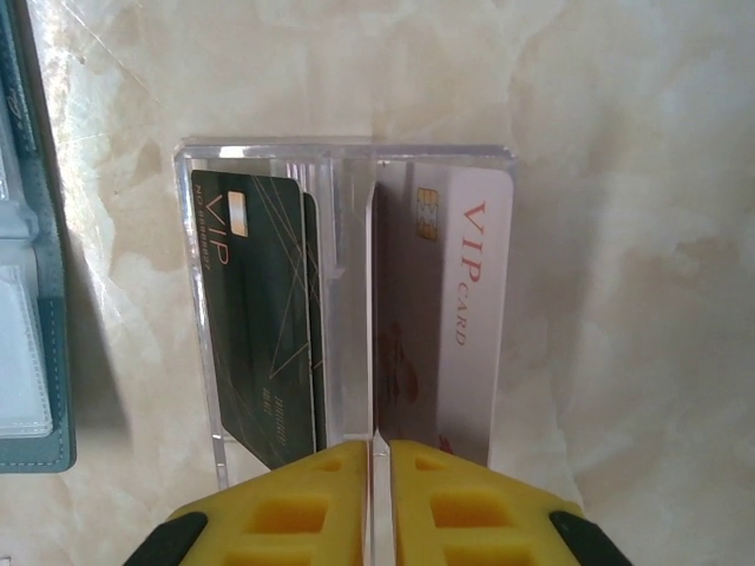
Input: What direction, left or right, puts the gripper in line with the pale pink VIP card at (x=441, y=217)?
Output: Right.
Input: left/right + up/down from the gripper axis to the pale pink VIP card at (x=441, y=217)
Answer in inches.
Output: Right 0.5 inches and up 1.7 inches.
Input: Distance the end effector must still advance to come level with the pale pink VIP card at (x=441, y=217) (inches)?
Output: Approximately 1.0 inches.
